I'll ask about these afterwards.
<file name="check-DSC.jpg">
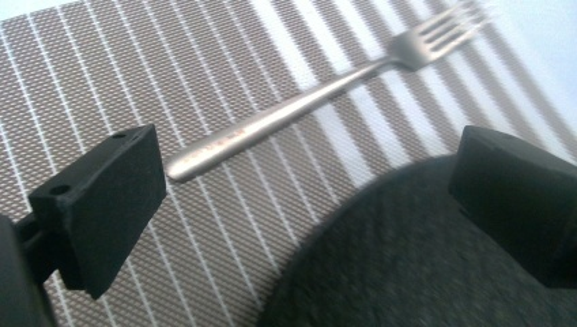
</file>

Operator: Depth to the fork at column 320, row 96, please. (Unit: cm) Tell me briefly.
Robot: Depth: 14.6 cm.
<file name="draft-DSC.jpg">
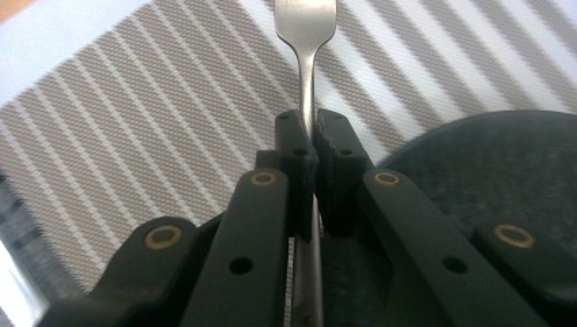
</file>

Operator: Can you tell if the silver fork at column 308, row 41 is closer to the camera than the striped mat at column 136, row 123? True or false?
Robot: true
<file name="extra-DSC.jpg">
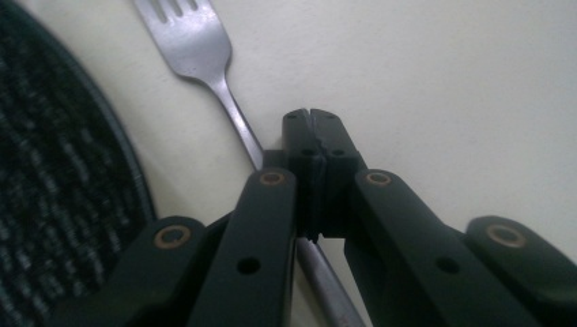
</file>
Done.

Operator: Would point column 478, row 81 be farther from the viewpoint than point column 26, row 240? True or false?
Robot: true
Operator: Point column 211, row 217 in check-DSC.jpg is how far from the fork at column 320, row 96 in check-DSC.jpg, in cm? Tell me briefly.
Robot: Just about 7.7 cm.
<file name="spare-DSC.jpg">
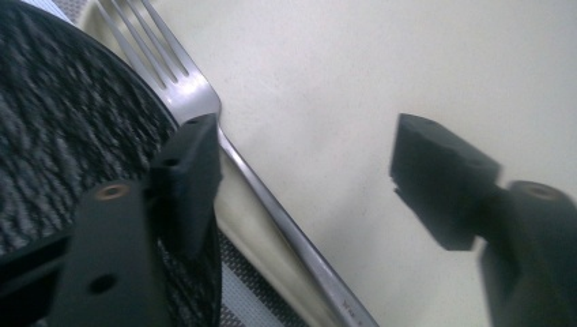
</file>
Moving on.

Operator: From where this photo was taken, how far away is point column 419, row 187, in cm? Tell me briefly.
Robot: Looks like 9.3 cm.
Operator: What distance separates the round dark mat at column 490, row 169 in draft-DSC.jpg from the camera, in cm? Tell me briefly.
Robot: Depth: 13.3 cm.
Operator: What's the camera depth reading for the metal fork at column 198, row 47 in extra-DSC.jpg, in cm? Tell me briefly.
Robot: Depth: 10.6 cm.
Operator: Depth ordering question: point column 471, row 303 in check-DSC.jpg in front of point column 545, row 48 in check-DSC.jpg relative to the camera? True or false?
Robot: true
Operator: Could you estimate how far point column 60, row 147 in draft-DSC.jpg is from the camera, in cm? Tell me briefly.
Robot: About 14.5 cm.
